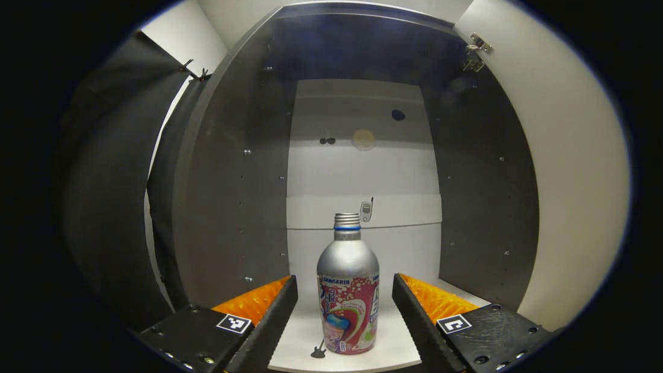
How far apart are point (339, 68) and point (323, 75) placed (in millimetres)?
55

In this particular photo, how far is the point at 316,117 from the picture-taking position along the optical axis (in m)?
0.43

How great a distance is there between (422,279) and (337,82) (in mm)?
594

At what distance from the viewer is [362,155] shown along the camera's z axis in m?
0.41

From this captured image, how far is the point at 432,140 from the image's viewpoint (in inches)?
16.29

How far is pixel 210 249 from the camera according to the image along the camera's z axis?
0.13 m

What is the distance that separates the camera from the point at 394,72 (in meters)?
0.40

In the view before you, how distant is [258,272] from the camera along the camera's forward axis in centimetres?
21.6

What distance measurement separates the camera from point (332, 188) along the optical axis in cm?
39.0

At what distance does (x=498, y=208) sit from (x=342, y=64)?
18.59 inches

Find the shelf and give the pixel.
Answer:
(401, 346)

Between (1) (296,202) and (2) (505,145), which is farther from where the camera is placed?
(1) (296,202)

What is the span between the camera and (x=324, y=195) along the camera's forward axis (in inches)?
15.21

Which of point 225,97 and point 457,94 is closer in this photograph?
point 225,97

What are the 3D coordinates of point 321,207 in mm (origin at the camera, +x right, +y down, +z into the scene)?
(-21, 47, 380)

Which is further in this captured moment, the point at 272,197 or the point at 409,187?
the point at 409,187

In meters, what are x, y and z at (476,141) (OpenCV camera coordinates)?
(0.241, -0.091, 0.250)

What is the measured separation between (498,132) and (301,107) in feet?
1.36
